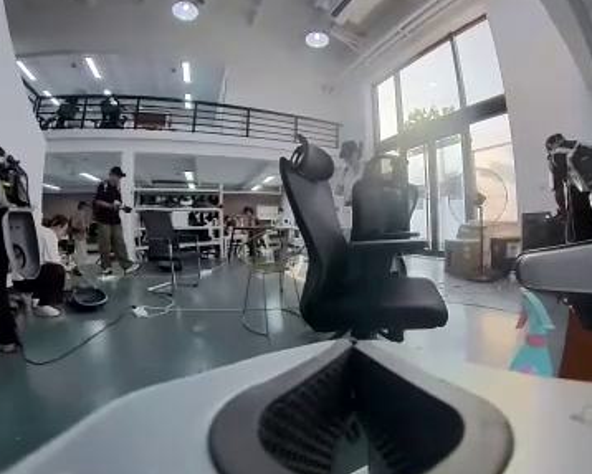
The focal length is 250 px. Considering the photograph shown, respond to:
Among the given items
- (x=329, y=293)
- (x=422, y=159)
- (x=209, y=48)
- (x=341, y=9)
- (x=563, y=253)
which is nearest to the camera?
(x=563, y=253)

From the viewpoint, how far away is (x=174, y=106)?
5431 millimetres

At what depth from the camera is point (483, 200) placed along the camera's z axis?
2.975 metres

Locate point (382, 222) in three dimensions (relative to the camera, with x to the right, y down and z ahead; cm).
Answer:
(47.8, -8.1, 132.2)

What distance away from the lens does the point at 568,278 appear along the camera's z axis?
0.111 metres

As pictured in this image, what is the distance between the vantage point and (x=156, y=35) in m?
4.586

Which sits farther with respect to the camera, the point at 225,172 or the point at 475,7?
the point at 225,172

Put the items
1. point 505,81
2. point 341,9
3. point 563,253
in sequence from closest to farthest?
point 563,253 → point 505,81 → point 341,9

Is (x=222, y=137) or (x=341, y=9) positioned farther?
(x=222, y=137)

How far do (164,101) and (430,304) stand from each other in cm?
648.2

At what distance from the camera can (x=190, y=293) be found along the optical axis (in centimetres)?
285.8

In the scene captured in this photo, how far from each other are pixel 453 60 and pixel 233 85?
489.5 centimetres

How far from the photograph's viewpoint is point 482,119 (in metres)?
3.129

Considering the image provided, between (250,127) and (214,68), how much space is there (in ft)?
6.477

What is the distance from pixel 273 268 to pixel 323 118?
5.555 metres

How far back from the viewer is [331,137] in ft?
20.860

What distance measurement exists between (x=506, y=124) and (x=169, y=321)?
4.941m

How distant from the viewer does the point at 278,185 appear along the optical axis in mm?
7124

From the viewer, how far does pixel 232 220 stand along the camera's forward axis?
635.9 cm

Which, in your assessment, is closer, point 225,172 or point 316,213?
point 316,213

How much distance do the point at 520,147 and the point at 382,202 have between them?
2854mm

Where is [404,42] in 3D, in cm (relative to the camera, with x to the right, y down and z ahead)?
(213.2, -418.8, 409.0)

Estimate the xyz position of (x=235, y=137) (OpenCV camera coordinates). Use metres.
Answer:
(-1.369, -2.146, 5.289)
